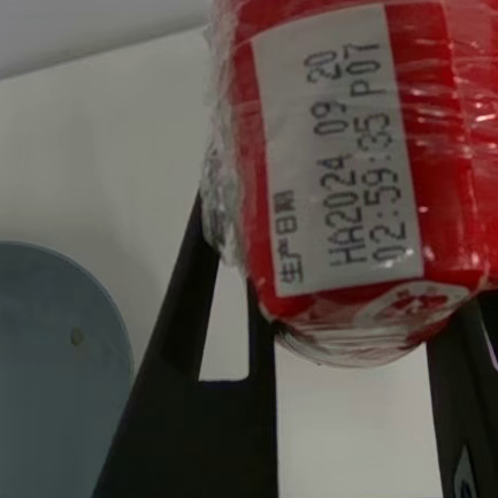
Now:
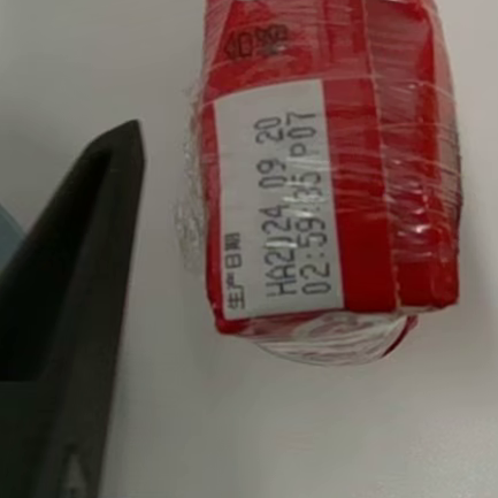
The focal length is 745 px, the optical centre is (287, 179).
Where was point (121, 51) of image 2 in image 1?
[172, 173]
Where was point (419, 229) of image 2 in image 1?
moved
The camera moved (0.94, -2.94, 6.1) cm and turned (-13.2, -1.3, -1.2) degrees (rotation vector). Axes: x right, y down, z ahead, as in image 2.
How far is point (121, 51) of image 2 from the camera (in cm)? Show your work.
In image 1: (172, 173)
Lens distortion: small
With the camera's turn undone = (172, 173) rotated by (13.2, 1.3, 1.2) degrees = (188, -4)
Parallax in x = 188 - 121 = 67 px
Pixels from centre = 188 - 287 = -99 px
Depth = (focal length * move right - pixels from centre * move ahead) / parallax = (745 * 0.94 - (-99) * 6.1) / 67 = (700.3 - (-603.9)) / 67 = 1304.2 / 67 = 19.5 cm
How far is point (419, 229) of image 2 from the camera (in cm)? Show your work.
In image 1: it moved, so can't triangulate
Estimated depth ≈ 11.7 cm
